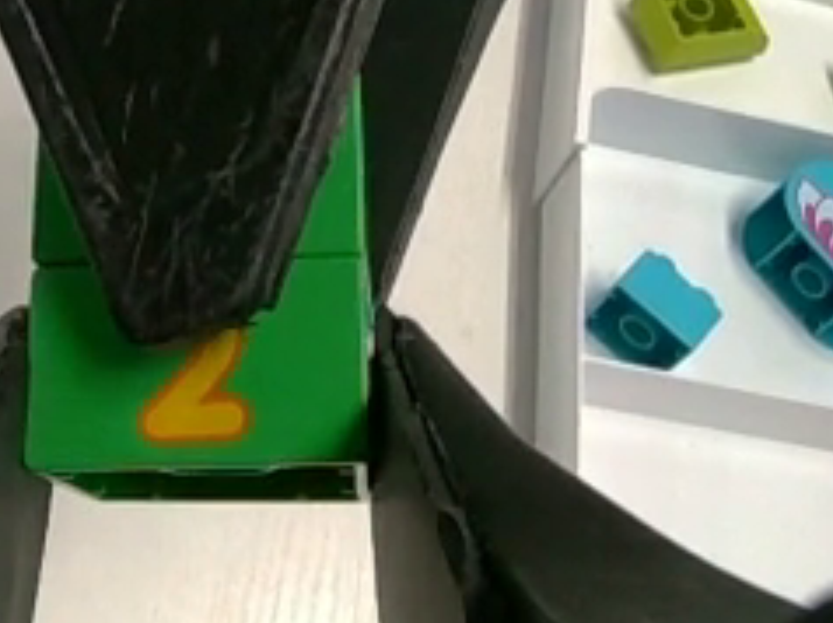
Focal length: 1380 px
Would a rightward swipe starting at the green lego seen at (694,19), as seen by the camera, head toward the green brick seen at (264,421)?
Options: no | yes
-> no
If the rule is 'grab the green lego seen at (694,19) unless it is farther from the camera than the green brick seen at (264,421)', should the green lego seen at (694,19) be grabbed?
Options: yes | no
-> no
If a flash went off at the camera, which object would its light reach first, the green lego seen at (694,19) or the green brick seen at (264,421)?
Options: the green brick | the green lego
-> the green brick
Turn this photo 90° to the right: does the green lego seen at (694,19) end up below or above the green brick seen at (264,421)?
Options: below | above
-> below
